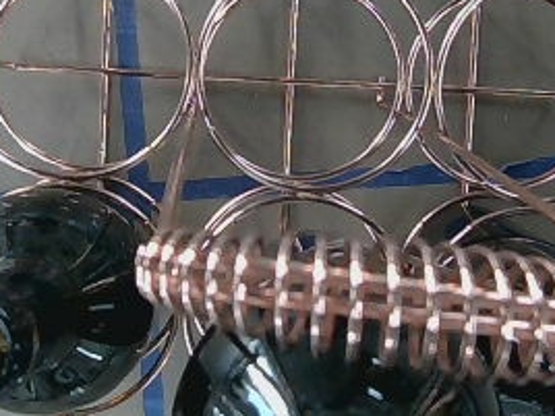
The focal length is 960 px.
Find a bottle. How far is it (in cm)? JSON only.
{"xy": [32, 321], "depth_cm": 22.0}
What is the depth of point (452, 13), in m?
0.46
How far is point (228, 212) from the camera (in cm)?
45.6
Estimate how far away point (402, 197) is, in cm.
46.5
